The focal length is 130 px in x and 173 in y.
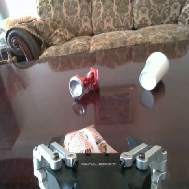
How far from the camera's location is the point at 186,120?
36.3cm

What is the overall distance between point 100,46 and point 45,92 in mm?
858

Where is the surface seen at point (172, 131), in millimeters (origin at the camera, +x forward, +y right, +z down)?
(340, 201, 72)

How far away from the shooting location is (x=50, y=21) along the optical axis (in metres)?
1.551

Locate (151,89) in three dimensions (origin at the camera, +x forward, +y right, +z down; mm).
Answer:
(479, 207, -15)

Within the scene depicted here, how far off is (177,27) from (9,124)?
168.2 centimetres

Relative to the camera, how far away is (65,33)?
1.563 meters

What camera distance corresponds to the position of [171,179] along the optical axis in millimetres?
256

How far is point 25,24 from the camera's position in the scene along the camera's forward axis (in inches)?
54.38

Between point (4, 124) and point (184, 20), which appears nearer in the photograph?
point (4, 124)

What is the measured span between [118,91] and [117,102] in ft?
0.199

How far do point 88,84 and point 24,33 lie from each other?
119.1 centimetres

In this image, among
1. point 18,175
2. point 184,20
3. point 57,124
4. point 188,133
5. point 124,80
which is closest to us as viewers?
point 18,175

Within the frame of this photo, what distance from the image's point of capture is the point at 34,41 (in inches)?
53.53

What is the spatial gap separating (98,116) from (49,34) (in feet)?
4.341

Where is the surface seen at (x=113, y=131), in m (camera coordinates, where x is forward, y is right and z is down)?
(0.356, 0.051, 0.076)

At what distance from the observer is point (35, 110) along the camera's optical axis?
472 millimetres

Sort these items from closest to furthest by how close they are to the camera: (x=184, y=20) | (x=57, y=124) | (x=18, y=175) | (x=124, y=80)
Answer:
(x=18, y=175), (x=57, y=124), (x=124, y=80), (x=184, y=20)

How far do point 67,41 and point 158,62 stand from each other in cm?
126.9

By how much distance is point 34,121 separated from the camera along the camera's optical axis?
0.427 meters

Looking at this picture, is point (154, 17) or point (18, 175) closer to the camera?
point (18, 175)

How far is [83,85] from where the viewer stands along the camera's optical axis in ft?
1.507

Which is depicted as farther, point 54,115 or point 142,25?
point 142,25
